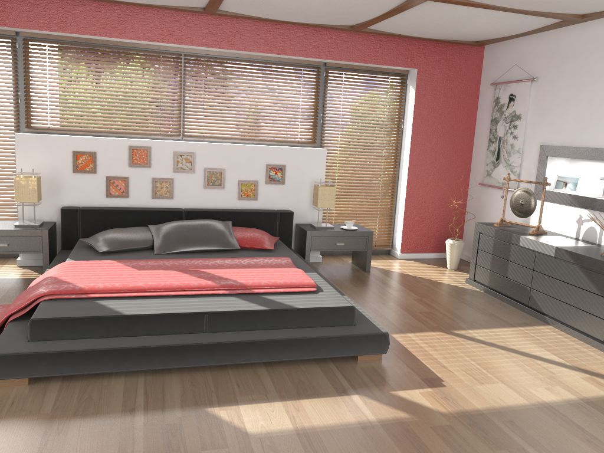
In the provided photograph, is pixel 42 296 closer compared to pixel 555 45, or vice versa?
pixel 42 296

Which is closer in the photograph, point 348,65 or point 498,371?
point 498,371

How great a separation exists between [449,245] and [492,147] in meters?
1.15

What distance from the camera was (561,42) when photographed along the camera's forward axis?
15.5ft

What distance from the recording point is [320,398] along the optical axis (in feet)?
8.92

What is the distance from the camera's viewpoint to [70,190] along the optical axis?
4.81 metres

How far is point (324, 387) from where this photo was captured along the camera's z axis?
284cm

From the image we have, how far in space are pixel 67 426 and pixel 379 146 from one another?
4386 mm

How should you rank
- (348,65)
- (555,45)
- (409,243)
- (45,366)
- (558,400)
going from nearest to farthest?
(45,366)
(558,400)
(555,45)
(348,65)
(409,243)

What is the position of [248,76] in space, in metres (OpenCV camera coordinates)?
(-0.55, -1.53, 5.32)

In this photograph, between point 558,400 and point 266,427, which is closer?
point 266,427

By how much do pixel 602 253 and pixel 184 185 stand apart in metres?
3.62

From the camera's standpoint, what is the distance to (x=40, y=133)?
16.2ft

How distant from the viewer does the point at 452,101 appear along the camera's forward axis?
582 cm

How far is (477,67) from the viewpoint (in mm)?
5822

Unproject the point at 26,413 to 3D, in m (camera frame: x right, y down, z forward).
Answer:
(-1.28, 0.87, 2.42)

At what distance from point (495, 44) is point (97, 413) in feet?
17.1

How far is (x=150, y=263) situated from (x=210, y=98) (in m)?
2.11

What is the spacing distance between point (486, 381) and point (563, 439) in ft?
1.94

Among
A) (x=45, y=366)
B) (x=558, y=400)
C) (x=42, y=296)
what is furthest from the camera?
(x=42, y=296)

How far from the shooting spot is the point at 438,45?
5647 millimetres

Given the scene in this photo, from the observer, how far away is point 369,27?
503 centimetres

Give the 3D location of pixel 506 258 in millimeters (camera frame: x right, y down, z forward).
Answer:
(1790, 281, 4568)
